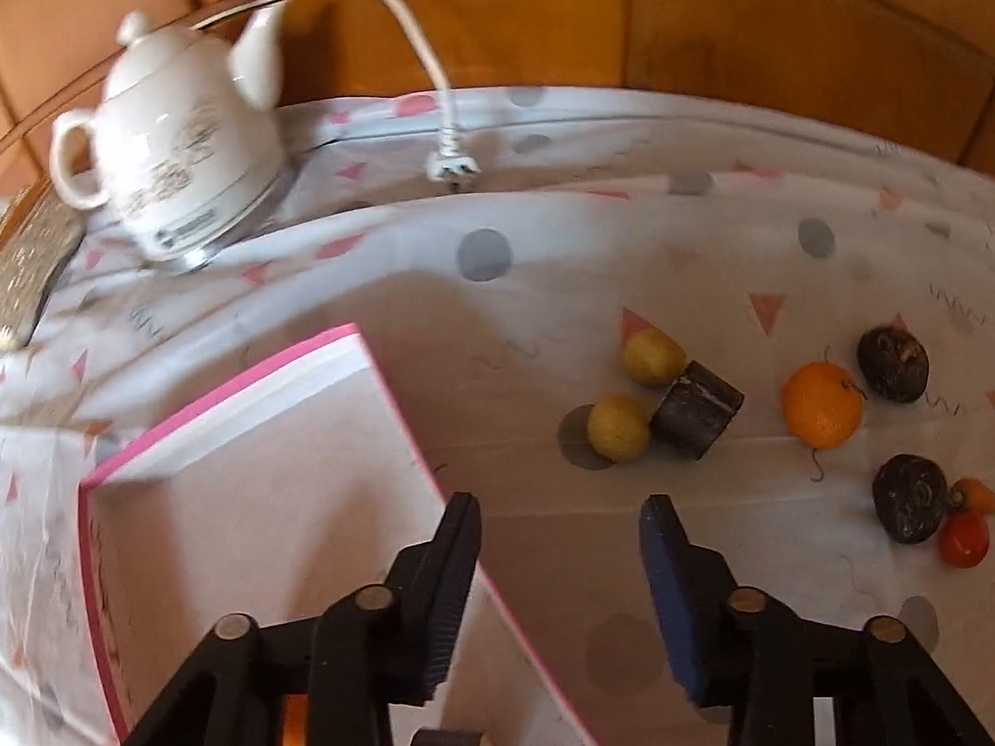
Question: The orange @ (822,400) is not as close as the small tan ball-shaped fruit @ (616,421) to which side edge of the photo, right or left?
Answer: left

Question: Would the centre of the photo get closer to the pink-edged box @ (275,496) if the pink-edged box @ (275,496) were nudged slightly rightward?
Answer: yes

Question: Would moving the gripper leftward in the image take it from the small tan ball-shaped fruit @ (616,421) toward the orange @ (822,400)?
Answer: no

